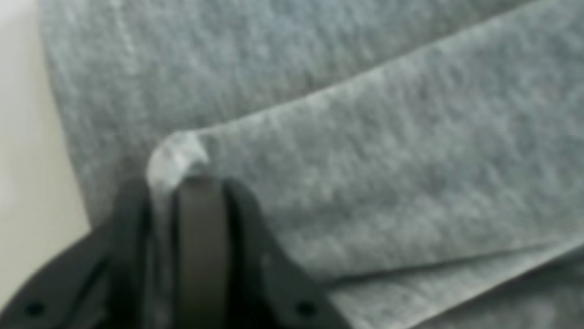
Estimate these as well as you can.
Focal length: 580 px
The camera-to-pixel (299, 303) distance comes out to 8.7 centimetres.
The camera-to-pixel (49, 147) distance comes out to 15.6 centimetres.
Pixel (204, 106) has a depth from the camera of 15.2 centimetres.
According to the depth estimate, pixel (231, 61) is 15.3 centimetres from the camera.
